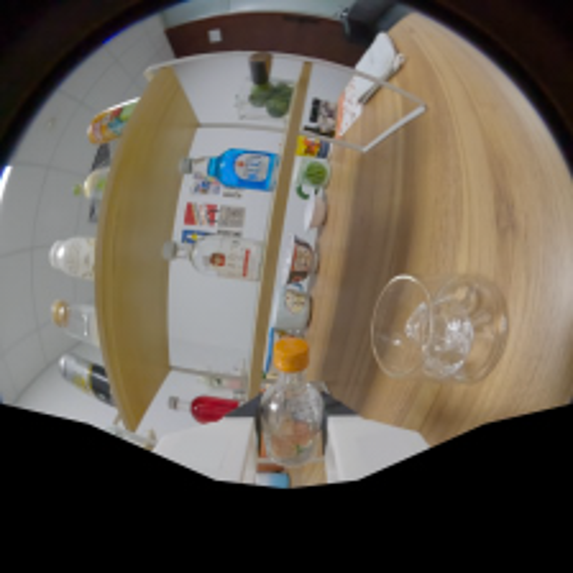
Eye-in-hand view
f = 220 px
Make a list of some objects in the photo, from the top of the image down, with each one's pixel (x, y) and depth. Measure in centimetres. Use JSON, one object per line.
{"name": "blue liquid bottle", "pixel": [249, 170], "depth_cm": 17.7}
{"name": "wooden shelf", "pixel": [144, 182], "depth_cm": 20.4}
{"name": "glass jar", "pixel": [218, 257], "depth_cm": 18.5}
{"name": "red liquid bottle", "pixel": [205, 410], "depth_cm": 22.0}

